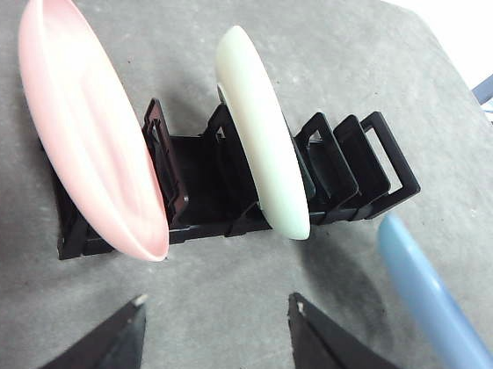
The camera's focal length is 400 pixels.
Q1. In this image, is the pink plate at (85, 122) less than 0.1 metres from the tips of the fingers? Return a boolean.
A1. False

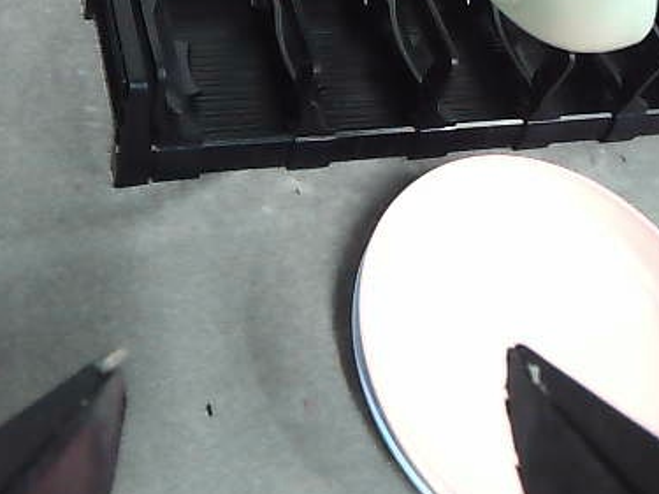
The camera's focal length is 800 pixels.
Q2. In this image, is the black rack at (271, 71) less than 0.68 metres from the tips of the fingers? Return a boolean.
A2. True

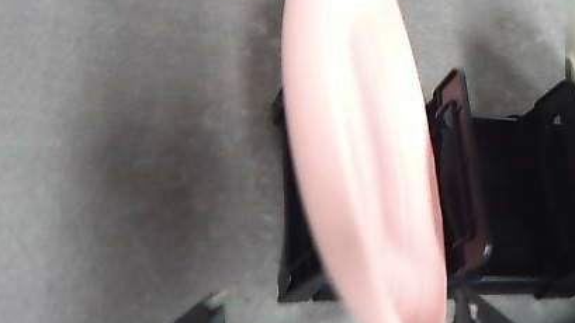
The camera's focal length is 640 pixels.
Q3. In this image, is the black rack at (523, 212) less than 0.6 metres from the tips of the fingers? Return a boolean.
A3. True

